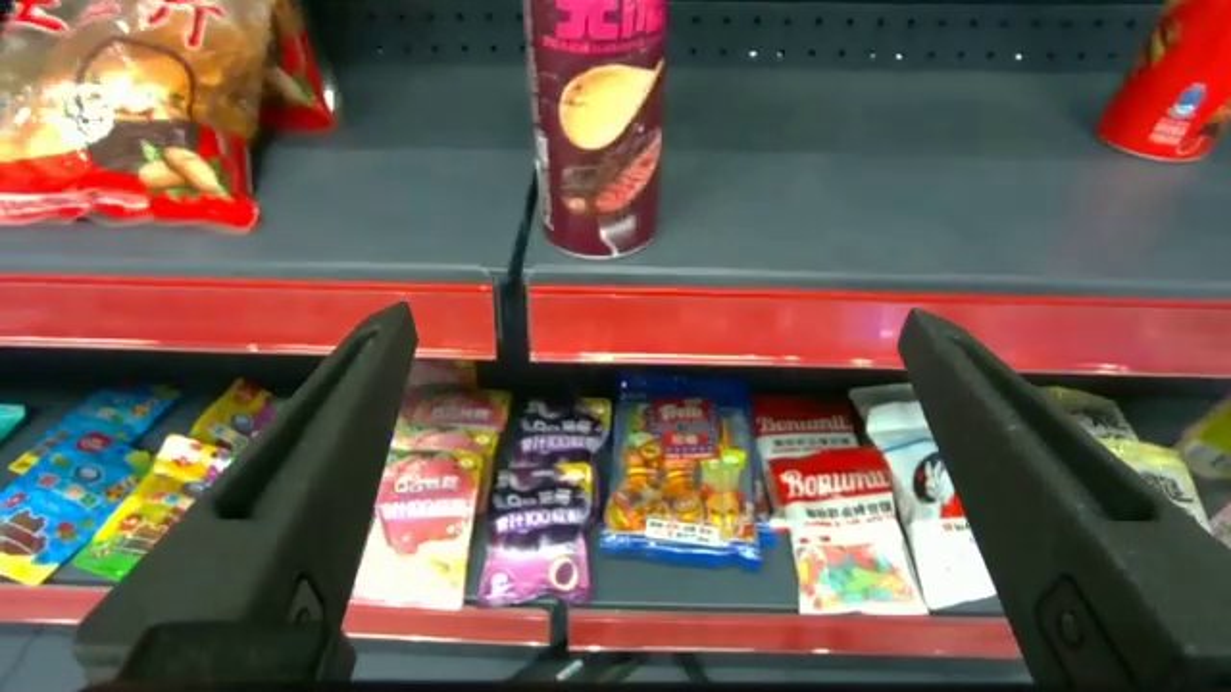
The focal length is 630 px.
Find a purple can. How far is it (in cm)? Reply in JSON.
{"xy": [597, 39], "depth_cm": 25.8}
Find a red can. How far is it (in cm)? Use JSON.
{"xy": [1168, 108], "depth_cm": 40.0}
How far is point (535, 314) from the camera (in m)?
0.324
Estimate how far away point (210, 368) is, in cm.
82.8
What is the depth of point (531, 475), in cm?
70.7
